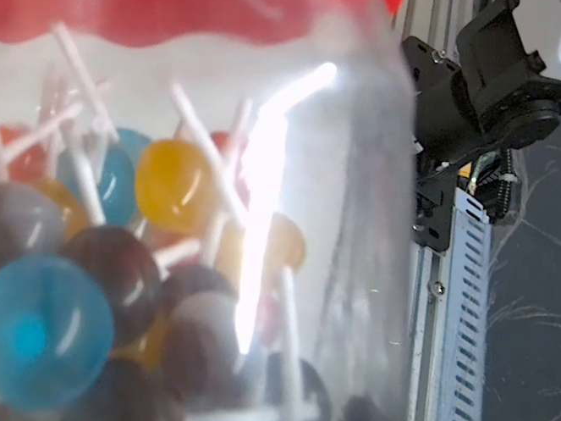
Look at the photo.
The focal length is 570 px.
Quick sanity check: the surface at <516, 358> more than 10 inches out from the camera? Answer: Yes.
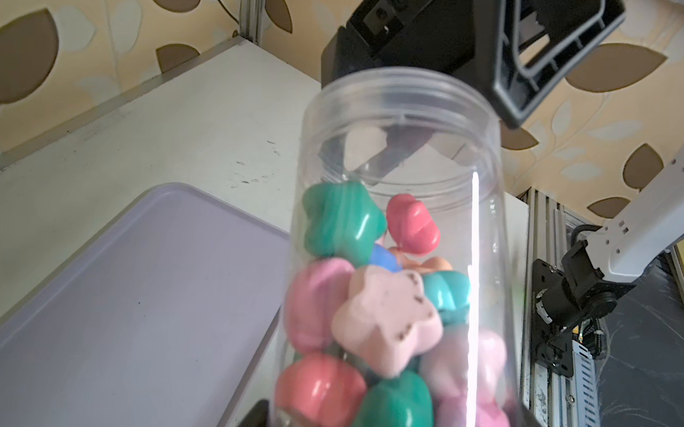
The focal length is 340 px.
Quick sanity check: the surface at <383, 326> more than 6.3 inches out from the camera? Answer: No.
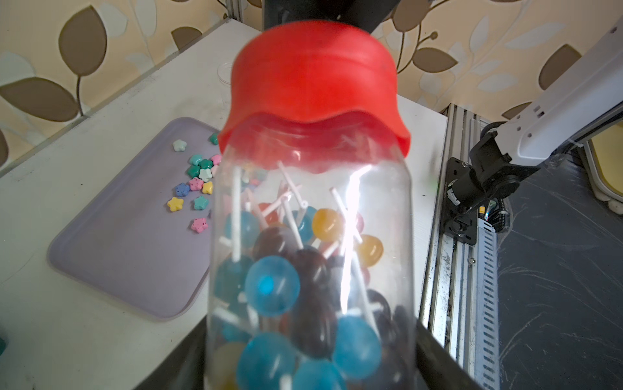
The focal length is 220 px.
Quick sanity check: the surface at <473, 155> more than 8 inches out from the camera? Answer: Yes.
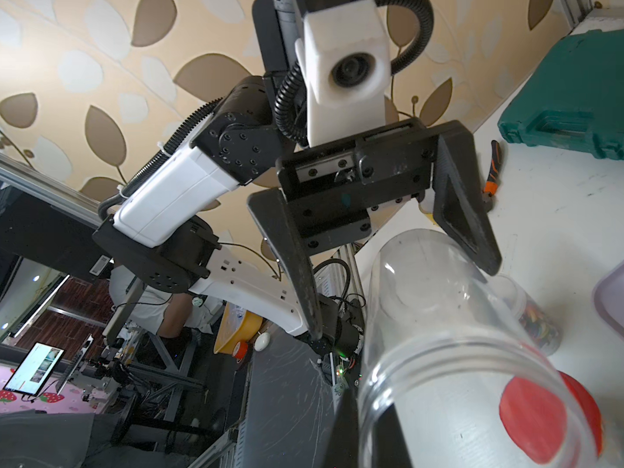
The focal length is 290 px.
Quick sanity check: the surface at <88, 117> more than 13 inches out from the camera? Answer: Yes.
